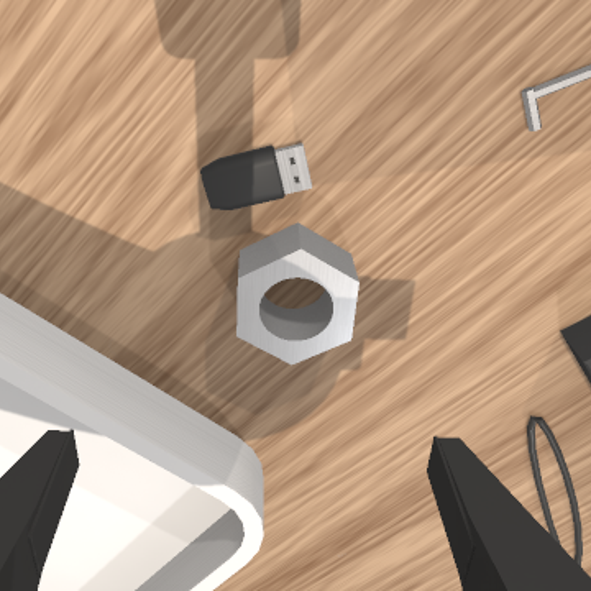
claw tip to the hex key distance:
140 mm
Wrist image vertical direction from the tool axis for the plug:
up
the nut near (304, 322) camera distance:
213 mm
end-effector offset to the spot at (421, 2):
right by 46 mm, then up by 81 mm, then forward by 92 mm
